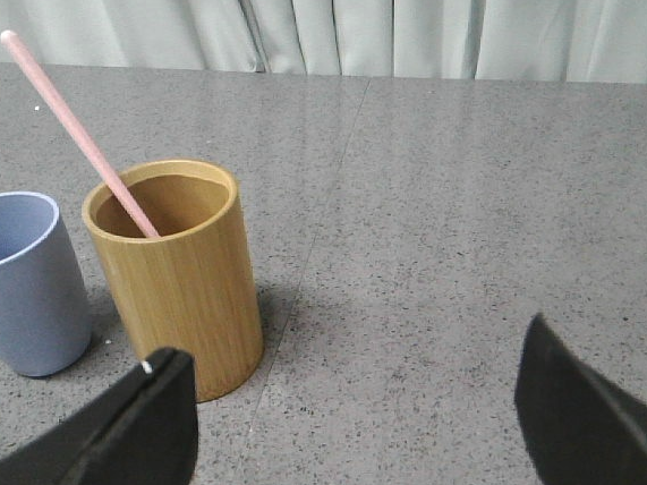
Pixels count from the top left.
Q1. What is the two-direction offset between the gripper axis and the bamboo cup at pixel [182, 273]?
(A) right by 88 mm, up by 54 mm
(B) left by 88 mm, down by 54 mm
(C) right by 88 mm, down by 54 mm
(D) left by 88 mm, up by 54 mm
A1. (B)

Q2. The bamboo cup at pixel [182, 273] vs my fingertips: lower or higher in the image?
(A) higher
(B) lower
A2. (A)

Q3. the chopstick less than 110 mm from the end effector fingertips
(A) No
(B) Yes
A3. (A)

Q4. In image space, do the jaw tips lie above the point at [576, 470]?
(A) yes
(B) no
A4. (A)

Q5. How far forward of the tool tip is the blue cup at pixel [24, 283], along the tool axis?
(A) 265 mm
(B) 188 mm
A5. (B)

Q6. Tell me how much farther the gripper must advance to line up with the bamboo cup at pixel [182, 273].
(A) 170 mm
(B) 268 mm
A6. (A)

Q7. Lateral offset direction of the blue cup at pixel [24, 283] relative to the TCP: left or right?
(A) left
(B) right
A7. (A)

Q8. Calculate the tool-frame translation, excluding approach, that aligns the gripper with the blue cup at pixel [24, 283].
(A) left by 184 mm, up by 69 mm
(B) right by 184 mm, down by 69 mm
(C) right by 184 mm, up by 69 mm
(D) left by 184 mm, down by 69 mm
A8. (D)

